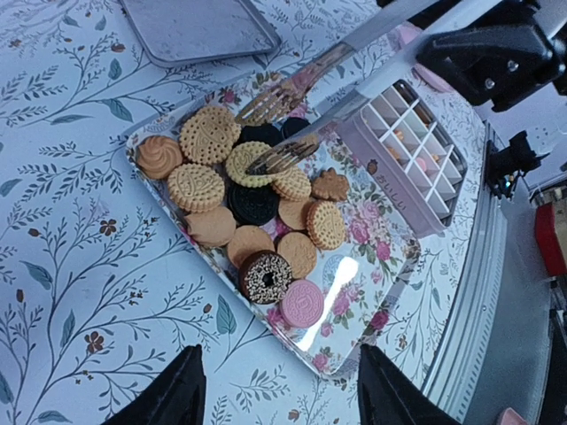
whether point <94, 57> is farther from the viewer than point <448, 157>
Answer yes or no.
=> No.
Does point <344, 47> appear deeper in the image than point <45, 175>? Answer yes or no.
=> No.
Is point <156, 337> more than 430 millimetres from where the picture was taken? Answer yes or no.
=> No.
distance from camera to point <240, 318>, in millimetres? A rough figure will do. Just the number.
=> 239
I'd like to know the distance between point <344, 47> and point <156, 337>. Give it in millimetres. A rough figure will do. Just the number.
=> 241
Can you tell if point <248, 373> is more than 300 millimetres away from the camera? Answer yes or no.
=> No.
